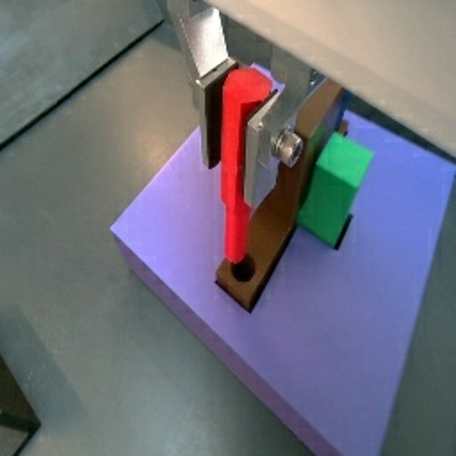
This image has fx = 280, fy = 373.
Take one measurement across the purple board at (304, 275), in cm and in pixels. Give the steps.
Physical span ≈ 24.7 cm
Edges: (115, 225), (420, 306)
Apparent span = sqrt((420 - 115)^2 + (306 - 225)^2) = 316 px
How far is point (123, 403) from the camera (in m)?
0.230
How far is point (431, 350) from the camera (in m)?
0.242
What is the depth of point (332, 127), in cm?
20.4
